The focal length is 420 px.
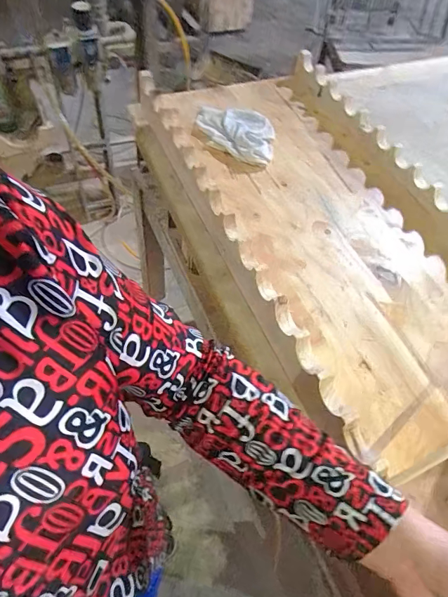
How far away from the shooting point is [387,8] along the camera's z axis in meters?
2.007

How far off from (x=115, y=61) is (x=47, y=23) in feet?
0.940

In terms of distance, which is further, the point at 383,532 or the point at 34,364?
the point at 383,532

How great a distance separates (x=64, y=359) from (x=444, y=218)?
0.604 m

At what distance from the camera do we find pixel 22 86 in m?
1.126

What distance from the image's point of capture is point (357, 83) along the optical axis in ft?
3.108

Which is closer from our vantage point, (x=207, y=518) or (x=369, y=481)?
(x=369, y=481)

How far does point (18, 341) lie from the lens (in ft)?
0.682

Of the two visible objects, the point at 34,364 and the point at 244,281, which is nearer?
the point at 34,364

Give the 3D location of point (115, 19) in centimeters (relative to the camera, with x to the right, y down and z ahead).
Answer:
(-32.0, -82.4, 122.7)

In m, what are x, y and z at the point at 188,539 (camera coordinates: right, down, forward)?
(-0.105, 0.713, 1.232)

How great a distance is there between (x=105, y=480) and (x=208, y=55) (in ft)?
8.176

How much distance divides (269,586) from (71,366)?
1187 millimetres

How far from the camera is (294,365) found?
514mm

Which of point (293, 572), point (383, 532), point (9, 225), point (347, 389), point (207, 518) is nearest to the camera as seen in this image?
point (9, 225)

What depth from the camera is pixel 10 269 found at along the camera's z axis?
20.7 cm

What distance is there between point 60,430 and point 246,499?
1.160 m

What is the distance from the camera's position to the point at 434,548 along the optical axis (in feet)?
0.906

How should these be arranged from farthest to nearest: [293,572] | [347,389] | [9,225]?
[293,572] → [347,389] → [9,225]

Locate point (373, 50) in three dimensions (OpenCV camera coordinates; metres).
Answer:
(0.680, -1.122, 1.884)

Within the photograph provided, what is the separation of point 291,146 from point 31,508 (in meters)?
0.676

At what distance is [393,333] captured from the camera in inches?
21.11

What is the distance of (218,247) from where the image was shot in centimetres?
58.9
